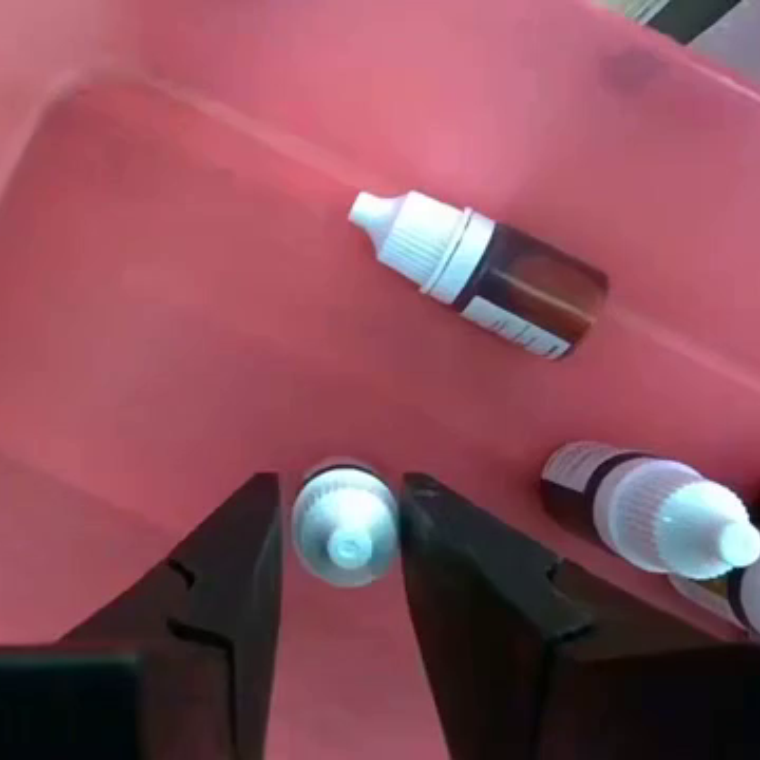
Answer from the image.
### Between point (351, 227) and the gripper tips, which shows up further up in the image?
Point (351, 227).

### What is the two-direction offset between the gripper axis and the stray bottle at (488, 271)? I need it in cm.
Right by 2.7 centimetres, up by 3.1 centimetres.

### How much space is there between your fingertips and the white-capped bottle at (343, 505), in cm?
0.9 centimetres.

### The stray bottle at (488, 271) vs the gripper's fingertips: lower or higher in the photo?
Higher.

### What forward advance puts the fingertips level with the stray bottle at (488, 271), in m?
0.027 metres.

